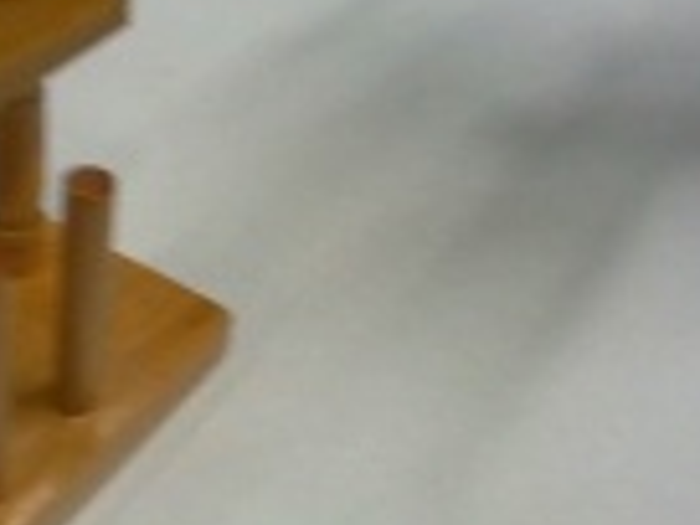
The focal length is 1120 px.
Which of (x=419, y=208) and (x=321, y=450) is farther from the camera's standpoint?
(x=419, y=208)

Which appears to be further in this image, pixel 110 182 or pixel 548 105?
pixel 548 105

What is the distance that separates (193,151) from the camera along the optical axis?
1.077 feet

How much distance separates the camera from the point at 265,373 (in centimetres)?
26.4

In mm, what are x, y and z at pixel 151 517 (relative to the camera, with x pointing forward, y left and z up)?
(227, 41, -52)

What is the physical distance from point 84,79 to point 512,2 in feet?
0.553

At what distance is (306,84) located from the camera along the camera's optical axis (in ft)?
1.203

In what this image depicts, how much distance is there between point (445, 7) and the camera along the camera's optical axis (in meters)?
0.423

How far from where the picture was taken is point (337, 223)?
0.312m

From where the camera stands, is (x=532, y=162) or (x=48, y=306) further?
(x=532, y=162)

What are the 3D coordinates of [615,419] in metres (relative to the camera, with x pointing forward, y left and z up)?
(0.274, -0.059, -0.036)

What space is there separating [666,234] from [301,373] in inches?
4.88

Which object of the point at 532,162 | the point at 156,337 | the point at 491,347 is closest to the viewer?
the point at 156,337

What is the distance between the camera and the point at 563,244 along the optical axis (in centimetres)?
32.3

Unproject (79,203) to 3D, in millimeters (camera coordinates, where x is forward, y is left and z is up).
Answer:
(190, 47, 10)

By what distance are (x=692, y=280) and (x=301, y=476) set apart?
0.434ft

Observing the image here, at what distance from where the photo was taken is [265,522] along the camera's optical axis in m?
0.231

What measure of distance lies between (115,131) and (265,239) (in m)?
0.064

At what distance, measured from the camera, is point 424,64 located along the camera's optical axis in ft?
1.272

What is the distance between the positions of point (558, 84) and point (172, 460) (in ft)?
0.689

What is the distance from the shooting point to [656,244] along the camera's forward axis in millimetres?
330

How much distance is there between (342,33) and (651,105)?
0.103 meters

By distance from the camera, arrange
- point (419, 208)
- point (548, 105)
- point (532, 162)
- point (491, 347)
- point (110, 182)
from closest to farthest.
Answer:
point (110, 182) → point (491, 347) → point (419, 208) → point (532, 162) → point (548, 105)
